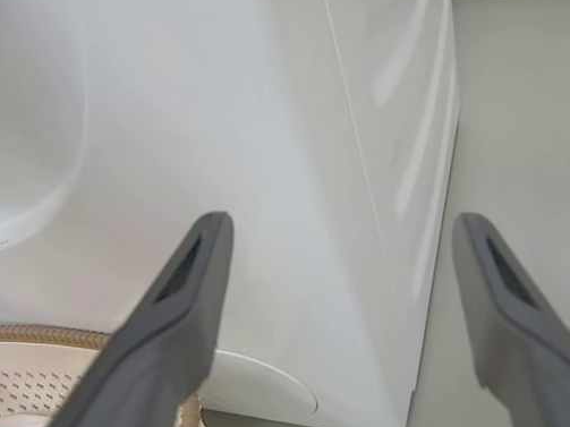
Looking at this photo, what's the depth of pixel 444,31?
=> About 51.2 centimeters
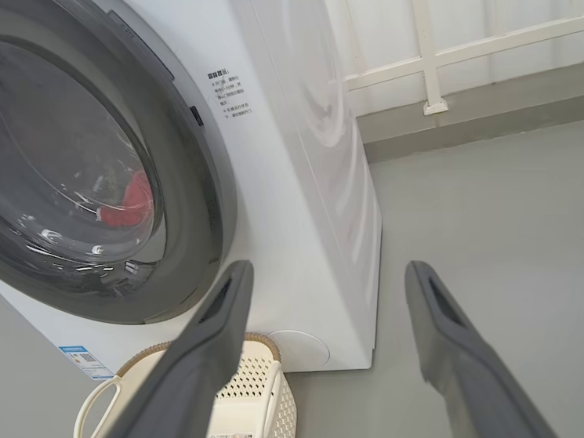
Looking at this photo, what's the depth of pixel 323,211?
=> About 46.7 centimeters
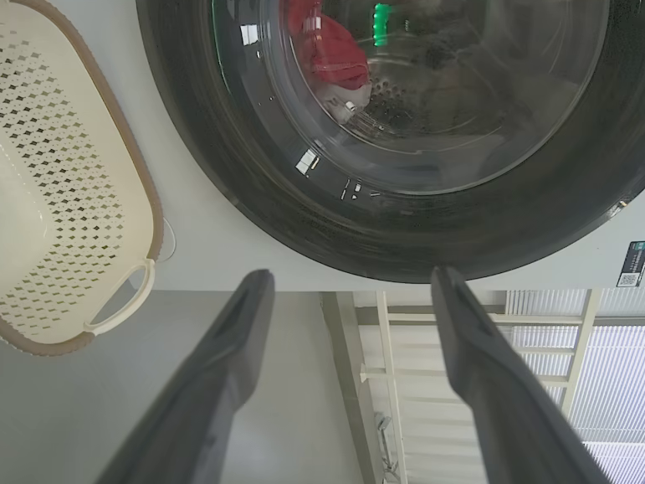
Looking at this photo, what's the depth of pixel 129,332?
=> About 62.7 centimeters
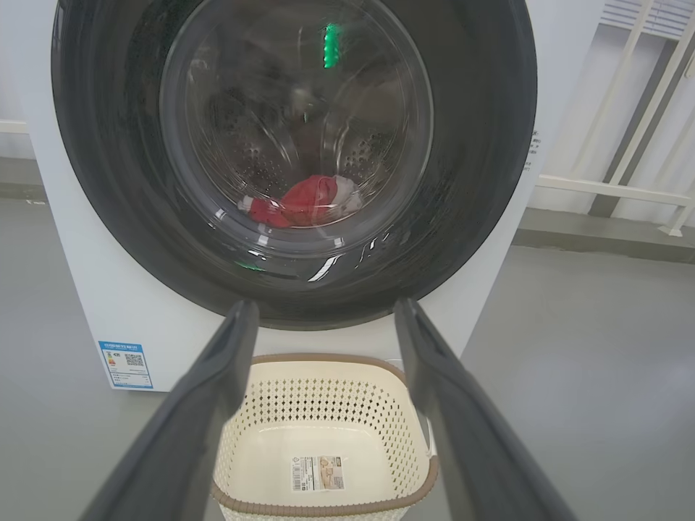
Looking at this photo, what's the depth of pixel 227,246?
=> About 42.2 centimeters
